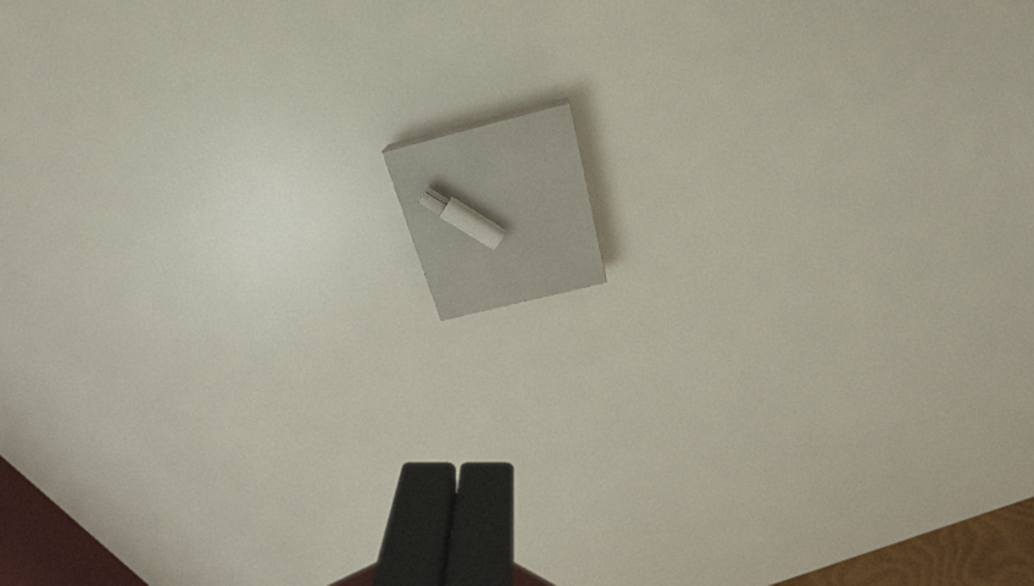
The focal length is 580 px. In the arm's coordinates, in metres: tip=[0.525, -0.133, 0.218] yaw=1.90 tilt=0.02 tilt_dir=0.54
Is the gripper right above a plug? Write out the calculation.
Plug: pixel (462, 216)
Where the gripper would land: (496, 168)
Gap right in the image ≈ -0.020 m
Gap up in the image ≈ -0.026 m
Image right, in the arm's axes = (cos(yaw), sin(yaw)) = (cos(1.90), sin(1.90)) = (-0.323, 0.946)
Image up, in the arm's axes = (-sin(yaw), cos(yaw)) = (-0.946, -0.323)
Move = gap right × image right + gap up × image up = -0.020 × (-0.323, 0.946) + (-0.026) × (-0.946, -0.323) = (0.031, -0.011) m
Target = tip + move = (0.525, -0.133) + (0.031, -0.011) = (0.556, -0.144) m
Distance to move = √(0.031² + (-0.011)²) = 0.033 m
Lined up (within 0.02 m)? 0.033 ≥ 0.02, so no
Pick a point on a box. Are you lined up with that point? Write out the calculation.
Box: pixel (513, 193)
Where the gripper would land: (496, 168)
Gap right in the image ≈ 0.011 m
Gap up in the image ≈ -0.015 m
Image right, in the arm's axes = (cos(yaw), sin(yaw)) = (cos(1.90), sin(1.90)) = (-0.323, 0.946)
Image up, in the arm's axes = (-sin(yaw), cos(yaw)) = (-0.946, -0.323)
Move = gap right × image right + gap up × image up = 0.011 × (-0.323, 0.946) + (-0.015) × (-0.946, -0.323) = (0.011, 0.015) m
Target = tip + move = (0.525, -0.133) + (0.011, 0.015) = (0.536, -0.118) m
Distance to move = √(0.011² + 0.015²) = 0.019 m
Lined up (within 0.02 m)? 0.019 < 0.02, so yes
